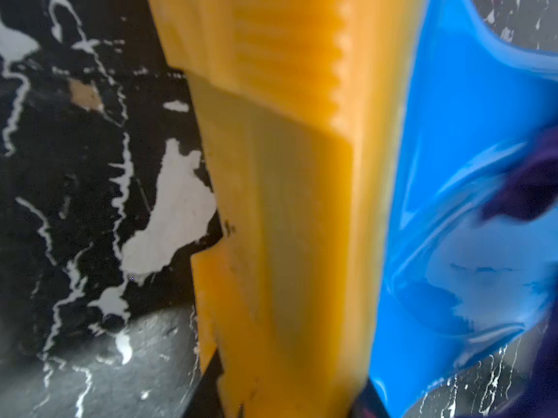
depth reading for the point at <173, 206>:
10 centimetres
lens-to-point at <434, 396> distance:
24 centimetres
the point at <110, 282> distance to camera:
10 centimetres
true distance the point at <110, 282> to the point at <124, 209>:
2 centimetres
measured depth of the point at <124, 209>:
10 centimetres
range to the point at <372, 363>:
17 centimetres
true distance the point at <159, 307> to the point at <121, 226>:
3 centimetres
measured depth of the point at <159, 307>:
11 centimetres
